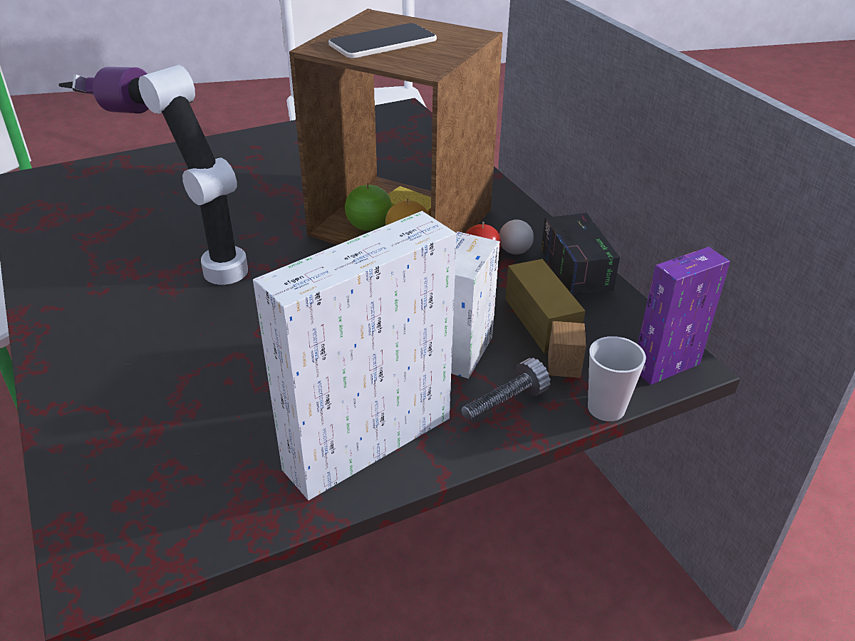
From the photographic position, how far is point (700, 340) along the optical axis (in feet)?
3.535

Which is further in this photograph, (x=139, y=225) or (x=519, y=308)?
(x=139, y=225)

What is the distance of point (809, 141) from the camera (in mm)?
1176

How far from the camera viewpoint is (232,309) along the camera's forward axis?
1201 mm

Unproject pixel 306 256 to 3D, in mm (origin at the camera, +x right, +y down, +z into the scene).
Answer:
(-199, -106, 1315)

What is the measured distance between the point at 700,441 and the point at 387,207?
31.21 inches

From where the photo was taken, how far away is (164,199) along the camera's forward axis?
1.453 meters

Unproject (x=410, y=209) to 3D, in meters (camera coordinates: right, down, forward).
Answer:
(-0.028, -0.178, 1.289)

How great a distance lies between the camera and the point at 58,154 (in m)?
3.302

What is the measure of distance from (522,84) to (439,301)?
3.640 feet

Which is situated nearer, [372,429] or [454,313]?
[372,429]

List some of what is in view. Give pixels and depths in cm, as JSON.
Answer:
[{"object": "ball", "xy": [516, 236], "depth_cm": 128.5}]

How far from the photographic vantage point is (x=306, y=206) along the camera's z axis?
1.326m

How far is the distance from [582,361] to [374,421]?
0.310 m

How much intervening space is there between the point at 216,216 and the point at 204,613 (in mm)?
924

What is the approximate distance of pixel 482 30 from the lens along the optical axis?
1249 mm

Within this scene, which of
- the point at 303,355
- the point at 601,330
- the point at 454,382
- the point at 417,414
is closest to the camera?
the point at 303,355

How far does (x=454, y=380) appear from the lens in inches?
42.61
